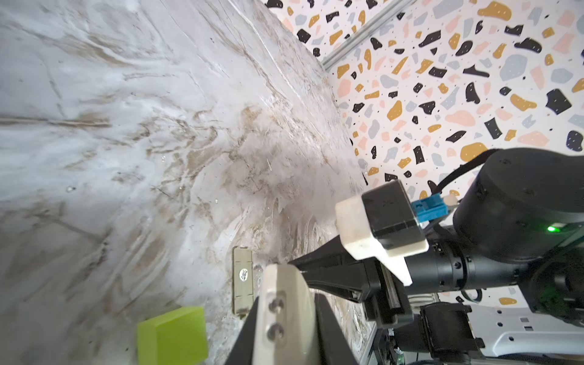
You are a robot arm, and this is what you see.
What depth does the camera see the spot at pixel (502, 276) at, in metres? approx. 0.176 m
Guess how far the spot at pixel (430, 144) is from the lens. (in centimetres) approx. 65.0 cm
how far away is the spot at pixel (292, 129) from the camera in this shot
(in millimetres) approx. 393 mm
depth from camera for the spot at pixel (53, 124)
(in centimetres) approx. 13.2 cm
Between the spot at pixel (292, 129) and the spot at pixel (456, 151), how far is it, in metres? approx. 0.550 m
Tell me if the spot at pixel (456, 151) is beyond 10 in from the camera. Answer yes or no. yes
